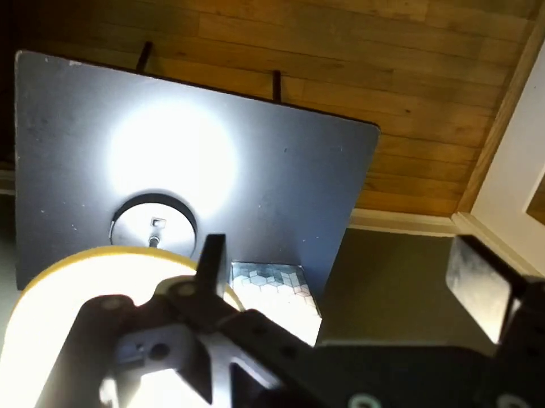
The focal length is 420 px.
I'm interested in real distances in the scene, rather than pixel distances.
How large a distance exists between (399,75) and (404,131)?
0.178m

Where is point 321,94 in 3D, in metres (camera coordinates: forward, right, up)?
(1.245, 0.143, 0.325)

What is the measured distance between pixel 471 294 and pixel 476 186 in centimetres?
144.5

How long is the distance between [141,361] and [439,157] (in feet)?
4.678

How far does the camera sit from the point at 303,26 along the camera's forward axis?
3.782ft

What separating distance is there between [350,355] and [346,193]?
55.2cm

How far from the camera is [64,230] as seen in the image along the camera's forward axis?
1.977ft

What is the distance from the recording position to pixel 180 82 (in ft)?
1.762

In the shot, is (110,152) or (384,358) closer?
(384,358)

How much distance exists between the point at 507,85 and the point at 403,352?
4.766 ft

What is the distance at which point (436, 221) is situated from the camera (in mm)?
1478

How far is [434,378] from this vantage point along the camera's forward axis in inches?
3.46

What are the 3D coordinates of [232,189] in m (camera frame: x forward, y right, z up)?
(0.607, -0.059, 0.021)

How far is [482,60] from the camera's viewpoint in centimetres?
126.6

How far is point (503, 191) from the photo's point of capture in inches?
52.96

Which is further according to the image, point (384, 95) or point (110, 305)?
point (384, 95)

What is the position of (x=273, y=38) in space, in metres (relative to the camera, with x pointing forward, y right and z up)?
(1.156, 0.003, 0.459)

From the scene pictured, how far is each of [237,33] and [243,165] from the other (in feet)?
2.246

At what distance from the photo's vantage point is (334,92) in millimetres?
1247

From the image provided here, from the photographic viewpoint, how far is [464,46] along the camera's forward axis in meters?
1.239

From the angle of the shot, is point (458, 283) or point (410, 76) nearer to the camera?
point (458, 283)

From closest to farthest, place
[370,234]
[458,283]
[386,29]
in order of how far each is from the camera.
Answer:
[458,283]
[386,29]
[370,234]

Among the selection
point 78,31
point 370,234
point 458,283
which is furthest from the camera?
point 370,234
